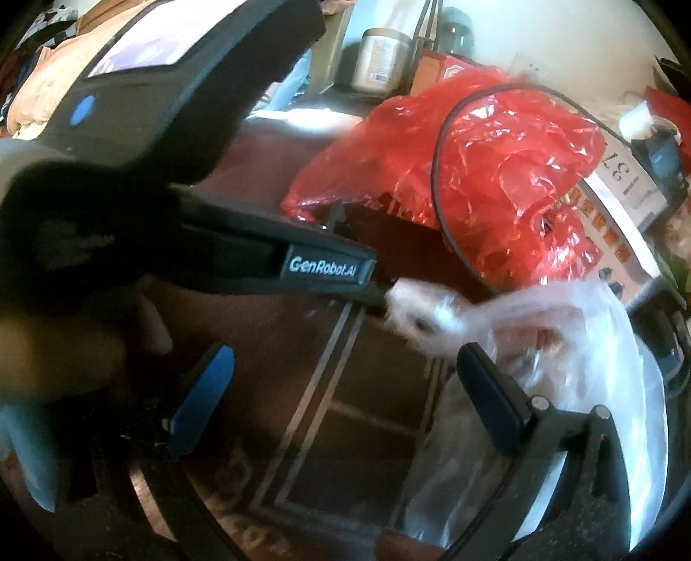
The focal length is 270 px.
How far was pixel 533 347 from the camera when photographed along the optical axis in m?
0.098

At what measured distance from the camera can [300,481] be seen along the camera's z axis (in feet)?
0.284

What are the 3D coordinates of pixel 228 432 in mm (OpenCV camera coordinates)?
(-49, 68, 94)

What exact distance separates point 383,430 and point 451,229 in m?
0.119

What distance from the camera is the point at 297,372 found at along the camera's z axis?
0.120m

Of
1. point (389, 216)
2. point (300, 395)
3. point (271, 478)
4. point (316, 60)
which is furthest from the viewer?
point (316, 60)

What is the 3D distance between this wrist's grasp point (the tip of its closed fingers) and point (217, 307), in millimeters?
70

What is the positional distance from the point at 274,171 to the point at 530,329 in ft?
0.758

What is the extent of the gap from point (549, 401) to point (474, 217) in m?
0.109

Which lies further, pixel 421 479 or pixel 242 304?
pixel 242 304

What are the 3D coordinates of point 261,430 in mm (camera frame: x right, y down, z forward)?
(-35, 68, 98)

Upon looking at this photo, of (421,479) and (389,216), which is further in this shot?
(389,216)

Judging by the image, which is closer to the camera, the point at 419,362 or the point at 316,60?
the point at 419,362

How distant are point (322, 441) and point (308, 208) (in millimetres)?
153

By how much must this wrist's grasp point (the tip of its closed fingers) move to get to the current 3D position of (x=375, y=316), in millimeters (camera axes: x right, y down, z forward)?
(18, -13, 18)

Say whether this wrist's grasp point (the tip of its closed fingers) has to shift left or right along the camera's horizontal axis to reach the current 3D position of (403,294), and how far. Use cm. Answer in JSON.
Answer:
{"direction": "right", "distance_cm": 2.9}

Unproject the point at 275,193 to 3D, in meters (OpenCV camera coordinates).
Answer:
(-0.054, -0.066, 0.206)

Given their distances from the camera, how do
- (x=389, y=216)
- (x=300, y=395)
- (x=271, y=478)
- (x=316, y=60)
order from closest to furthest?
(x=271, y=478)
(x=300, y=395)
(x=389, y=216)
(x=316, y=60)

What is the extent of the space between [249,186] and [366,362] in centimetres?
16.8

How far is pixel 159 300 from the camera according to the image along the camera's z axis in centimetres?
12.3

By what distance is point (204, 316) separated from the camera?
0.410 ft

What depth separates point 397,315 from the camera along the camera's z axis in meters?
0.136

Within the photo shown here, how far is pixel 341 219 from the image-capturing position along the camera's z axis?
0.605 feet

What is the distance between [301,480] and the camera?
3.44 inches

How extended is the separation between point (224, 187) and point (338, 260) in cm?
16.2

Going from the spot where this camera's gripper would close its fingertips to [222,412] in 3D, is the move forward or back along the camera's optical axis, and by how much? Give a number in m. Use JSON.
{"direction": "back", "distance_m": 0.031}

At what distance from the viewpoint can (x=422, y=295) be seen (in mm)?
125
